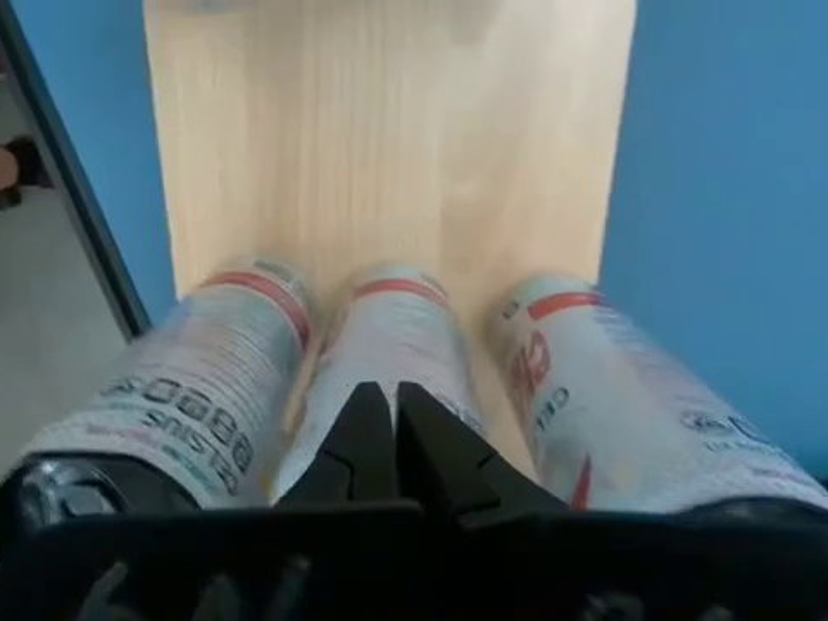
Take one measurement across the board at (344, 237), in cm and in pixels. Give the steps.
Physical span ≈ 18.9 cm
Edges: (171, 237), (601, 237)
Span in pixels = 601 − 171 = 430 px
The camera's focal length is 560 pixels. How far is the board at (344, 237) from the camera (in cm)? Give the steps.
Depth = focal length × physical span ÷ span in pixels = 560 × 18.9 ÷ 430 = 24.6 cm
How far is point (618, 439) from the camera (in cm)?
15.4
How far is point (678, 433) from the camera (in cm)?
14.6
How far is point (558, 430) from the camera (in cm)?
17.6
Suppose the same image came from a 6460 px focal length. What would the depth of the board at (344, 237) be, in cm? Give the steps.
Depth = focal length × physical span ÷ span in pixels = 6460 × 18.9 ÷ 430 = 283.9 cm
